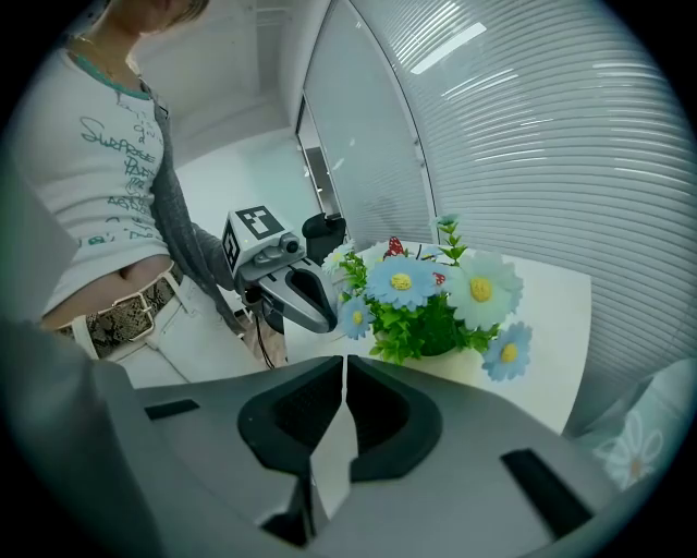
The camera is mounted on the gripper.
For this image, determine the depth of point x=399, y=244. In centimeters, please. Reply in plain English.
Depth: 11.1 cm.
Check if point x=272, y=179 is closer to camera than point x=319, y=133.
no
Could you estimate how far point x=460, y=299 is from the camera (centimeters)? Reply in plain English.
Its depth is about 6.6 cm.
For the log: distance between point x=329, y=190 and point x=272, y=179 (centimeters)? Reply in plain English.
Around 83.8 cm, point to point.
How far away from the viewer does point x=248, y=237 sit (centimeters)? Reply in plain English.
Approximately 17.4 cm.
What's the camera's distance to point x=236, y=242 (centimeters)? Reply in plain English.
Looks like 16.7 cm.
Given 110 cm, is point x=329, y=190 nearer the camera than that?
no
